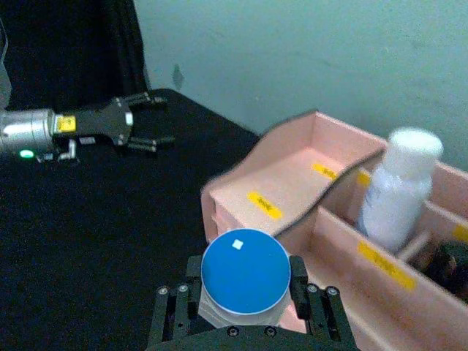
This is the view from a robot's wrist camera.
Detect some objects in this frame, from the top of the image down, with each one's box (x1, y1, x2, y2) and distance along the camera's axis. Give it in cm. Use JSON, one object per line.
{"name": "black object", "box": [55, 91, 175, 153], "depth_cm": 38.2}
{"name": "pink storage box", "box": [202, 112, 468, 350], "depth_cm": 24.7}
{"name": "white plastic bottle", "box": [356, 127, 443, 253], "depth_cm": 22.1}
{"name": "black object", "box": [425, 242, 468, 302], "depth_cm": 21.1}

